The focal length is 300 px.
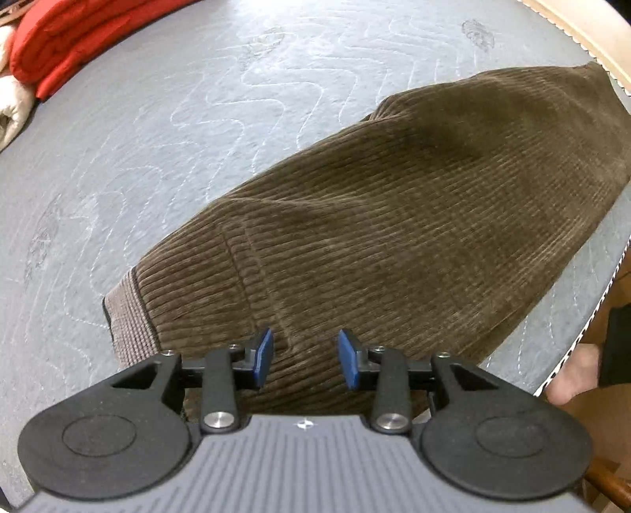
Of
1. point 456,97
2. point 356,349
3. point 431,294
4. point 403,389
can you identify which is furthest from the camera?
point 456,97

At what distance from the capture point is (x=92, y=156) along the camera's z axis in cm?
29.6

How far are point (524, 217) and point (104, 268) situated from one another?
1.238 feet

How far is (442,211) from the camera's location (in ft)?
0.578

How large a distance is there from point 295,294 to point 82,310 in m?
0.243

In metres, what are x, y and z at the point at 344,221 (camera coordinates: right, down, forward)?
(0.017, -0.025, 0.168)

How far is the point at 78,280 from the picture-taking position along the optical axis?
0.241 metres

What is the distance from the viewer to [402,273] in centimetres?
16.1

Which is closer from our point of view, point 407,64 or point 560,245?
point 560,245

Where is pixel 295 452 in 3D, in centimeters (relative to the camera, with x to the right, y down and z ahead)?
(-0.4, 4.0, 5.3)

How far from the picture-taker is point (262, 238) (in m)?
0.157

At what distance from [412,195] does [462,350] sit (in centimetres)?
10.1

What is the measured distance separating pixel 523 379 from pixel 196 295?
250mm

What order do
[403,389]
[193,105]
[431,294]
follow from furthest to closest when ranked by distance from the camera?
[193,105] → [431,294] → [403,389]

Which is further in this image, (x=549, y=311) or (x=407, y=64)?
(x=407, y=64)

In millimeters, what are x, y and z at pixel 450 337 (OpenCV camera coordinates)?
(77, 42, 152)

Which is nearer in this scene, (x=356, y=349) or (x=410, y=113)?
(x=356, y=349)

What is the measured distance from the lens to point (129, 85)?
0.342 meters

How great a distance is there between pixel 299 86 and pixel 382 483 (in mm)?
354

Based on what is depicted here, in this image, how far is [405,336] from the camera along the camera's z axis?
152 millimetres

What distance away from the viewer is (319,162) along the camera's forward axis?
176mm

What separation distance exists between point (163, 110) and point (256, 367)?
35.9 centimetres

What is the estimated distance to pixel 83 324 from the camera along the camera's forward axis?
0.740ft
